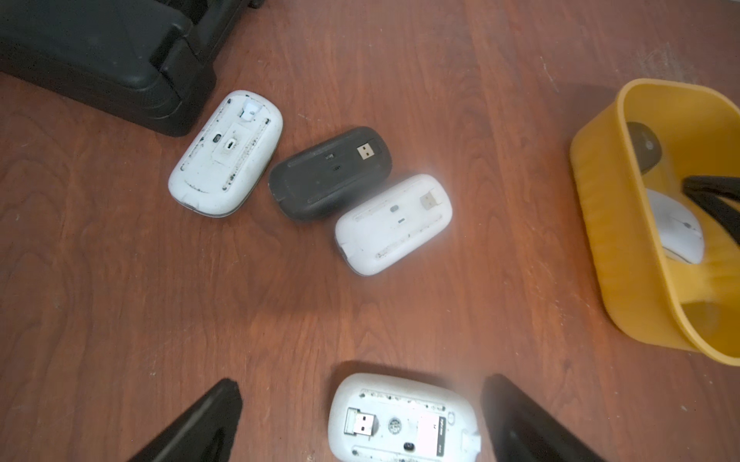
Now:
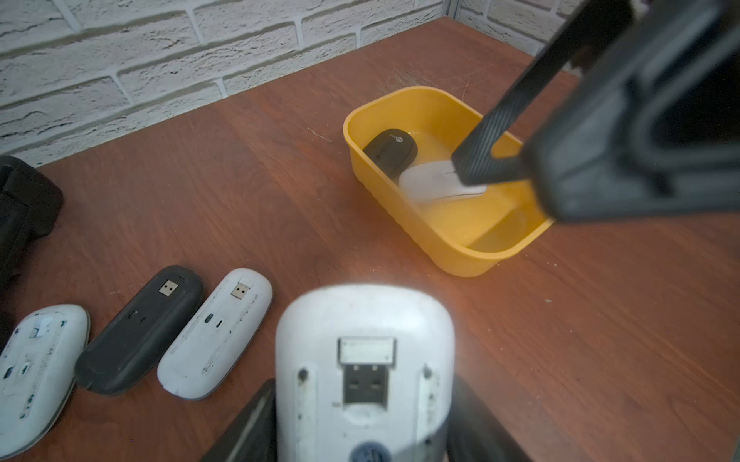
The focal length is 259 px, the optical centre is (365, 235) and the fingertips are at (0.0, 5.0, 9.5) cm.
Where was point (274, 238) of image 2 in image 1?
[461, 163]
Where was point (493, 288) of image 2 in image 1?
[639, 360]
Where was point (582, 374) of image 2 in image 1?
out of view
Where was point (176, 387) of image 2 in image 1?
[352, 253]
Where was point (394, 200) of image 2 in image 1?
[620, 214]
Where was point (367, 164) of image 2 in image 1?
[627, 157]
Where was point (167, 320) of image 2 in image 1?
[356, 183]
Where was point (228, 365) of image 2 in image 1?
[393, 263]
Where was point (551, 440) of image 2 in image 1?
out of view
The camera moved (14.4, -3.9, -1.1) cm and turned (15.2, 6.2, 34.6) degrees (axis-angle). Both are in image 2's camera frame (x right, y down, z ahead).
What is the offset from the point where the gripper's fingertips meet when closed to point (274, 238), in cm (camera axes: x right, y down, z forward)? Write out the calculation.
Match in image 1: (461, 163)
Lens distortion: small
With the camera's turn undone = (461, 163) rotated by (-15.2, -6.2, -34.6) degrees = (394, 200)
Parallax in x = 394 - 274 = 120 px
Pixels from centre = 394 - 365 = 29 px
Depth = (focal length * move right - pixels from centre * move ahead) / parallax = (259 * 14.4 - 29 * (-1.1)) / 120 = (3729.6 - (-31.9)) / 120 = 3761.5 / 120 = 31.3 cm
Right of the camera: about -10.9 cm
Down from the camera: about 0.2 cm
From the fingertips = (right, down, depth) - fingertips = (-10.9, 0.2, 31.3) - (0.0, 5.0, 9.5) = (-10.9, -4.8, 21.8) cm
Is that point where the fingertips would close? no
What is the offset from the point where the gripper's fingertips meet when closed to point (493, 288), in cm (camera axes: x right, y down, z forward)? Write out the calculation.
Match in image 1: (639, 360)
Lens distortion: small
With the camera's turn undone = (639, 360) rotated by (-15.2, -6.2, -34.6) degrees = (643, 255)
Parallax in x = 643 - 493 = 150 px
Pixels from centre = 643 - 365 = 278 px
Depth = (focal length * move right - pixels from centre * move ahead) / parallax = (259 * 14.4 - 278 * (-1.1)) / 150 = (3729.6 - (-305.8)) / 150 = 4035.4 / 150 = 26.9 cm
Right of the camera: about 13.3 cm
Down from the camera: about 5.2 cm
From the fingertips = (right, down, depth) - fingertips = (13.3, 5.2, 26.9) - (0.0, 5.0, 9.5) = (13.3, 0.2, 17.4) cm
Is that point where the fingertips would close? no
